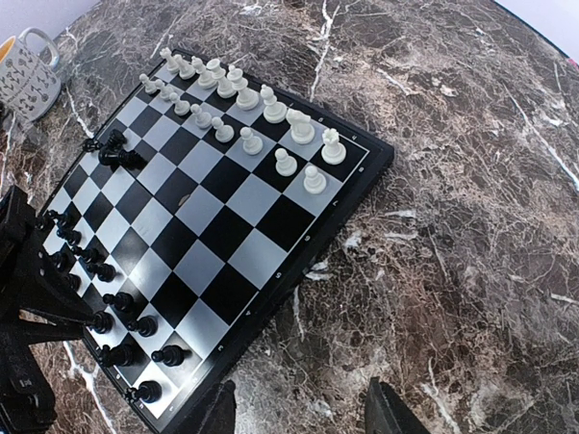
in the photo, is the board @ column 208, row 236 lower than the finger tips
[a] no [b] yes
[a]
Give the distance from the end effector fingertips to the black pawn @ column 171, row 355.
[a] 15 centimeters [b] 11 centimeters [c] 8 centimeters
[a]
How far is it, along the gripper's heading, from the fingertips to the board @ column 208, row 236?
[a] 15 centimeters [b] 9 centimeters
[a]
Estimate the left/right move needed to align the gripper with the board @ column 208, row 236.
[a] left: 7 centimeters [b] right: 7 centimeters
[a]
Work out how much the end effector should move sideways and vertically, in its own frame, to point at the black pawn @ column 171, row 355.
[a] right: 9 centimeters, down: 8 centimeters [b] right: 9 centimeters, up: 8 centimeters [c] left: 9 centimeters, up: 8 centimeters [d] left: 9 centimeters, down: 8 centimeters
[d]
